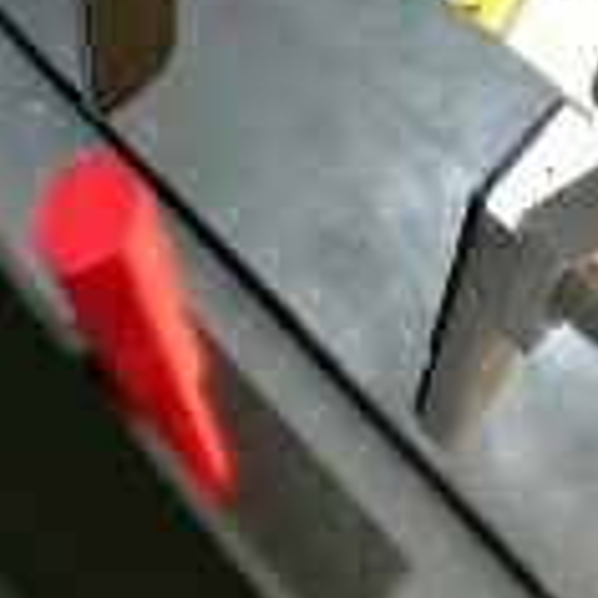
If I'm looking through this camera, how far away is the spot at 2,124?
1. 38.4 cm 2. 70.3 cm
1.
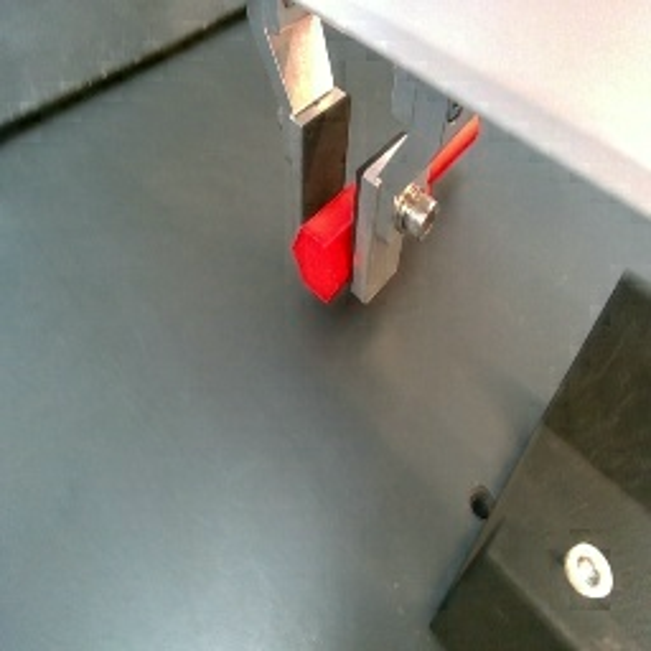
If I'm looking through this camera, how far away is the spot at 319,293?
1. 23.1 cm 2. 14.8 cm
2.
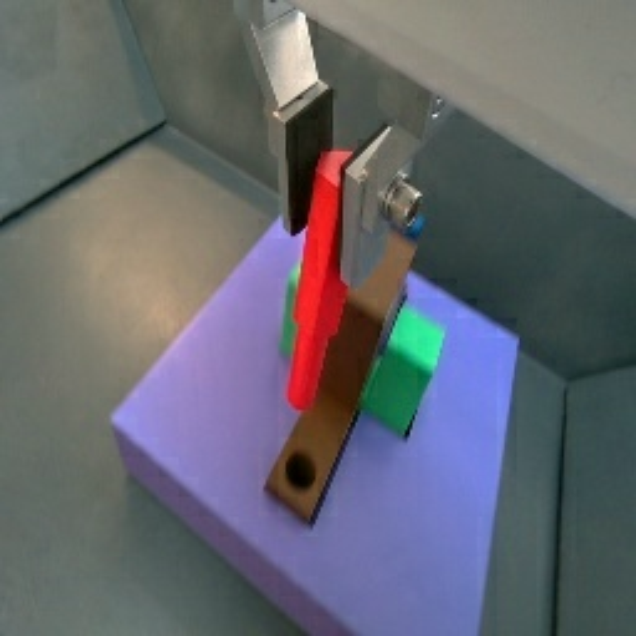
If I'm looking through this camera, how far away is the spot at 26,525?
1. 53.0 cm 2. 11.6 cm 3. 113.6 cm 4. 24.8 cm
4.
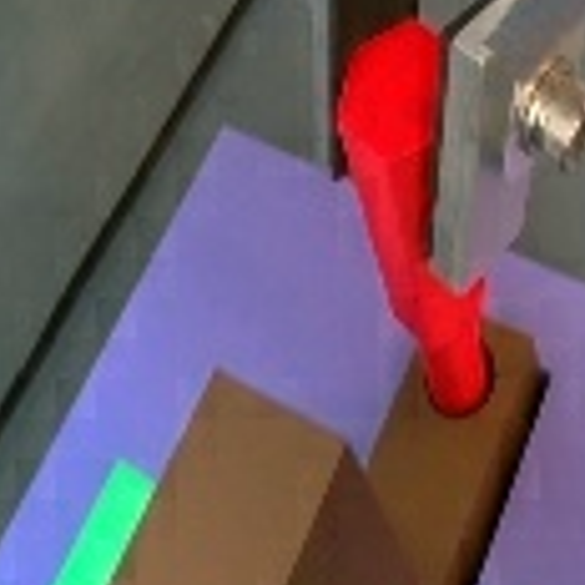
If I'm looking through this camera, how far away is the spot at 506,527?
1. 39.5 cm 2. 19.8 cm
2.
